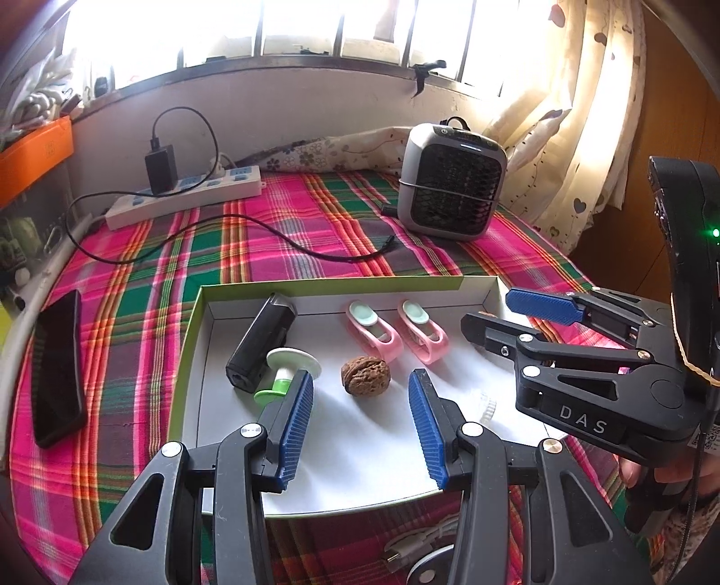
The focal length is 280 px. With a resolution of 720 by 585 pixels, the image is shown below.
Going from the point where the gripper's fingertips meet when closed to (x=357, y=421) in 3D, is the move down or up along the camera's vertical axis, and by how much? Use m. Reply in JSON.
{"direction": "down", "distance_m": 0.035}

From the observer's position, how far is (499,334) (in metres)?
0.132

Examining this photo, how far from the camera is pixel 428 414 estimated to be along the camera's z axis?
86 mm

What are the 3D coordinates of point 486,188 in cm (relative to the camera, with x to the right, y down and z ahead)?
(14.0, -13.1, 26.6)

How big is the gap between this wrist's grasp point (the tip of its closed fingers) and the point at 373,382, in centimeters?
2.7

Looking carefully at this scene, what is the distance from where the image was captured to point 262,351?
6.04 inches

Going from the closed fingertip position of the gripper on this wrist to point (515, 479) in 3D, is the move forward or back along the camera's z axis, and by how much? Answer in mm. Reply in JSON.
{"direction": "back", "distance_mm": 69}

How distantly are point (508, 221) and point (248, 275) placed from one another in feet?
1.357

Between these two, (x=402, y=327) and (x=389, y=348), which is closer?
(x=389, y=348)

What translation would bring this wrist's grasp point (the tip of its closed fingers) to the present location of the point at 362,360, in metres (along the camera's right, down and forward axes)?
(0.002, -0.003, 0.032)

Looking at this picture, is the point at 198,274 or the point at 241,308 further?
the point at 198,274

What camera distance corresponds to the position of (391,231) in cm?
31.7

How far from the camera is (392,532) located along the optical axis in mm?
113

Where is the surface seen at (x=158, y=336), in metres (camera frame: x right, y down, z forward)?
(-0.161, 0.024, 0.179)

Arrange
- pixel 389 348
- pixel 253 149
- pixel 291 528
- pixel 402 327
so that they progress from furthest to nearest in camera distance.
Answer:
pixel 253 149 > pixel 402 327 > pixel 389 348 > pixel 291 528

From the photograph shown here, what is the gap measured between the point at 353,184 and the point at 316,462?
399mm

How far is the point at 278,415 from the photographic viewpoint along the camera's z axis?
3.35 inches

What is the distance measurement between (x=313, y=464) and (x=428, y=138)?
0.969 feet

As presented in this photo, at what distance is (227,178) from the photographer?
1.114ft

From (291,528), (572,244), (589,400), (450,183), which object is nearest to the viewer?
(589,400)

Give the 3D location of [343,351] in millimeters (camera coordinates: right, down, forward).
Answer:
(-12, 31, 192)

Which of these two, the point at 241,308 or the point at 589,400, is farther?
the point at 241,308

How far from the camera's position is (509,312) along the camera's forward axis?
207 millimetres

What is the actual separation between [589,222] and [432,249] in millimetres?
839

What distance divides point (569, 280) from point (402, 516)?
36.7 cm

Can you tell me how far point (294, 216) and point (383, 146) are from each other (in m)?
0.225

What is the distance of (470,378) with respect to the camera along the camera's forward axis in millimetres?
187
